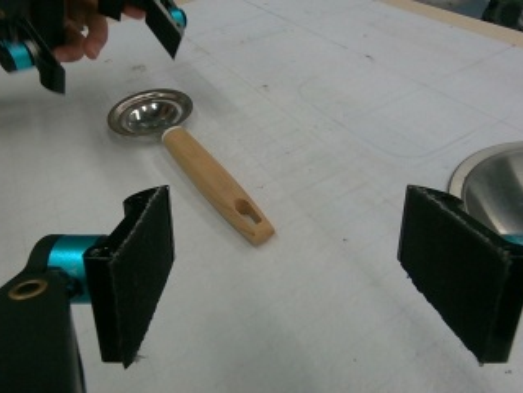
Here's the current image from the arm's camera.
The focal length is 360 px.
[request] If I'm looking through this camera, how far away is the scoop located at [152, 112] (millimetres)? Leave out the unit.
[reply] 324
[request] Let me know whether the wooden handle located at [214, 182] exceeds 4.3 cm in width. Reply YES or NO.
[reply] NO.
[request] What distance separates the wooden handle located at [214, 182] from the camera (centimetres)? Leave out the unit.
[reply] 23.2
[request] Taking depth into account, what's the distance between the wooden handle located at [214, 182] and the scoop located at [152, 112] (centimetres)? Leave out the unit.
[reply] 13.2
